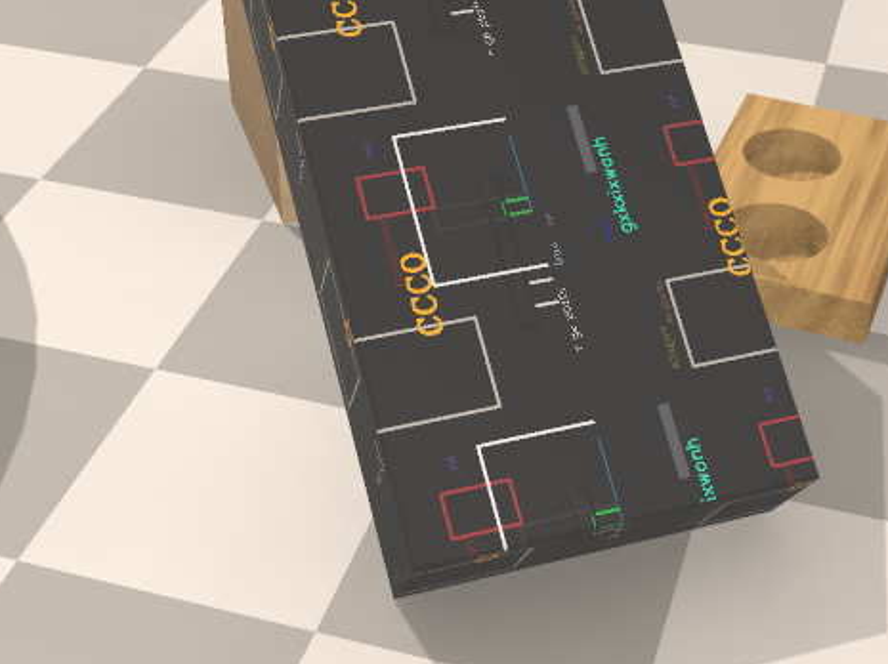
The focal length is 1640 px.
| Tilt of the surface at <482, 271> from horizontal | 33° |
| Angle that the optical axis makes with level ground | 38° |
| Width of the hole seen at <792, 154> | 2.1 centimeters |
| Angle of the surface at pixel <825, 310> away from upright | 0° |
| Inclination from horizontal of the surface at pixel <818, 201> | 0° |
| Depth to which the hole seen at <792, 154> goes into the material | 0.8 centimeters |
